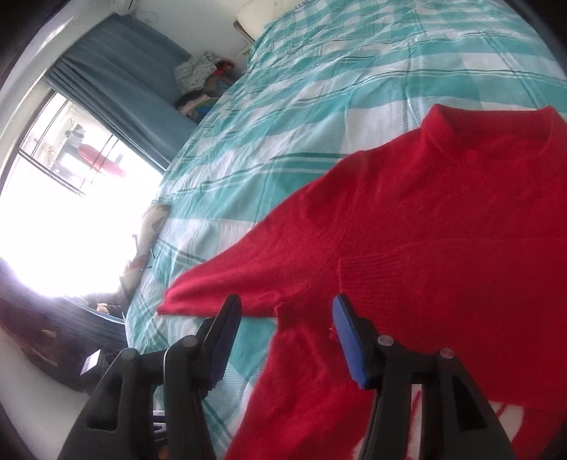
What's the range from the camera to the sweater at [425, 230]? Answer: 128 millimeters
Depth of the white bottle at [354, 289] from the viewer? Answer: There isn't a white bottle in this view.
